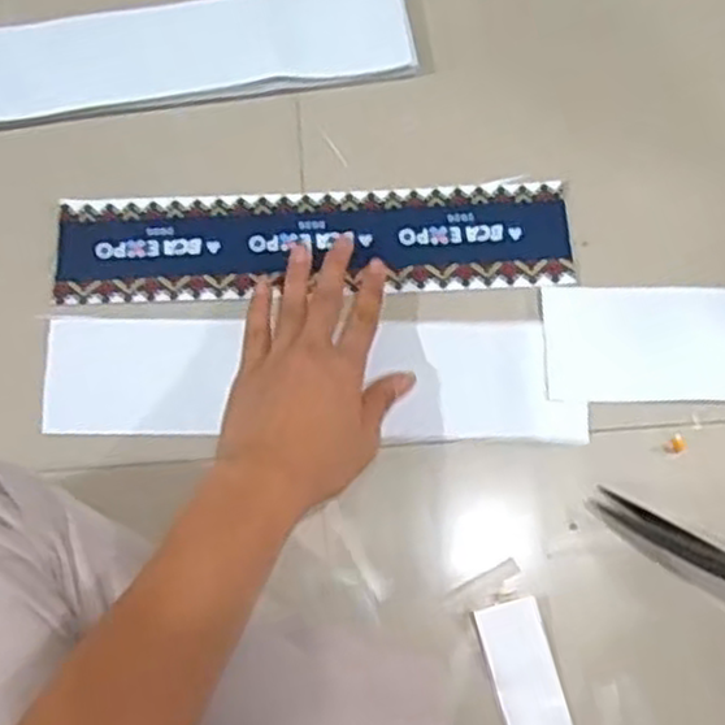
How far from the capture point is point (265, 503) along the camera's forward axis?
47.2cm

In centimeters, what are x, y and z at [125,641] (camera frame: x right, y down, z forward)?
(-9.8, 11.4, 39.0)

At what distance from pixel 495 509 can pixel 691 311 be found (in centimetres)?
18.1

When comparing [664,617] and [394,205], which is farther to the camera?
[394,205]

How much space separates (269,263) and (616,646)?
0.319 m

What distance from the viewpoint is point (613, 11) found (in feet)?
2.149

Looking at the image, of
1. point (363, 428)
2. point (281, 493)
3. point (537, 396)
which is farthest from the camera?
point (537, 396)

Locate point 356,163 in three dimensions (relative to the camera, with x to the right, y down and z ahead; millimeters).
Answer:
(-4, -139, 635)

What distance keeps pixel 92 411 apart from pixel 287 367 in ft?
0.471

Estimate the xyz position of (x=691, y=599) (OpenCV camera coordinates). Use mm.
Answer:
(194, 139, 561)

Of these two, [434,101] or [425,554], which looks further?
[434,101]

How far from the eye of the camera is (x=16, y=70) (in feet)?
2.101

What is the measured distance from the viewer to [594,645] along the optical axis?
21.93 inches

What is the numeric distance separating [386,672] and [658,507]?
191 millimetres

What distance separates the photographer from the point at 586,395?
23.32 inches

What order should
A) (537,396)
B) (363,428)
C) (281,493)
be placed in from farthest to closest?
1. (537,396)
2. (363,428)
3. (281,493)

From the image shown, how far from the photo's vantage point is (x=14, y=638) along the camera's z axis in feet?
1.389

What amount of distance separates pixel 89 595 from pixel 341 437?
15.3cm

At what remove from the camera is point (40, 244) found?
623mm

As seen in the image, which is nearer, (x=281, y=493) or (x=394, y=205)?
(x=281, y=493)

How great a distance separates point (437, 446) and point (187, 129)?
0.285 metres

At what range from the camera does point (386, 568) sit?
0.563 metres

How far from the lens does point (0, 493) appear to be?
464 mm
